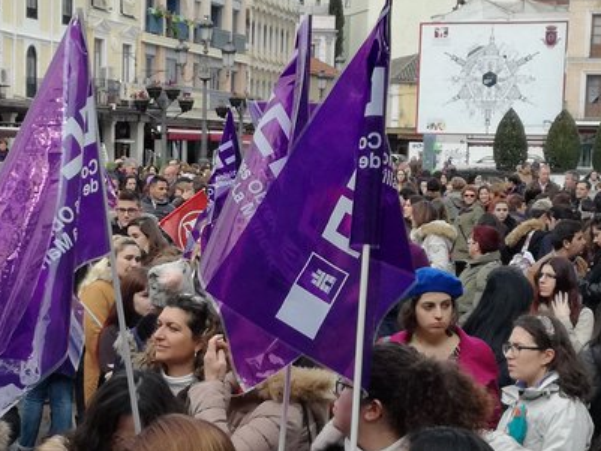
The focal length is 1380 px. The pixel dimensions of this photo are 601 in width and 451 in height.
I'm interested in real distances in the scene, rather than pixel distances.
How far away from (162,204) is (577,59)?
45.1 m

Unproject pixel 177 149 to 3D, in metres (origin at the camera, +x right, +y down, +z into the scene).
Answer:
(-5.27, -3.25, 59.26)

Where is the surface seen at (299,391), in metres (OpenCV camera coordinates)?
(-0.01, 0.55, 4.56)

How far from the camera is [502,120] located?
48.3 meters

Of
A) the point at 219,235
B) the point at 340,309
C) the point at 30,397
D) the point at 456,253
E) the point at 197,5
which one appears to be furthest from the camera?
the point at 197,5

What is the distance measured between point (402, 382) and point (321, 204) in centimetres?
59

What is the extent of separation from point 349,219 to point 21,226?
1.09m

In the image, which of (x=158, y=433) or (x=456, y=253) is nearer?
(x=158, y=433)

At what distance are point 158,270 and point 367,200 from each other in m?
3.72

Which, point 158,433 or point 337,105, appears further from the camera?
point 337,105

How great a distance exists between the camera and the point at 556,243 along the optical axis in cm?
962

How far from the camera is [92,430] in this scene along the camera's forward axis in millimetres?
4056

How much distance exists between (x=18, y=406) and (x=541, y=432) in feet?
14.5

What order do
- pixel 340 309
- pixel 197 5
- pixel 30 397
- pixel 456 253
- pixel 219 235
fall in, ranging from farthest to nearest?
pixel 197 5
pixel 456 253
pixel 30 397
pixel 219 235
pixel 340 309

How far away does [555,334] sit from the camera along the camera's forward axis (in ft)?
17.4

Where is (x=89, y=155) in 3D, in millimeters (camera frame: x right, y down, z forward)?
(-689, -228, 4505)

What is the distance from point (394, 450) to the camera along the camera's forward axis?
394 centimetres

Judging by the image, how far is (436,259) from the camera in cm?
950

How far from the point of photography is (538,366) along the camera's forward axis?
5.27 m

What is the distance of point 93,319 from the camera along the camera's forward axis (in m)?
8.16

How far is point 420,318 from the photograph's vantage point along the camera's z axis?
5.89m

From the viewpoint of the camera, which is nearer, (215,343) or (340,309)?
(340,309)

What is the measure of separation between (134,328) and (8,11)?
3736cm
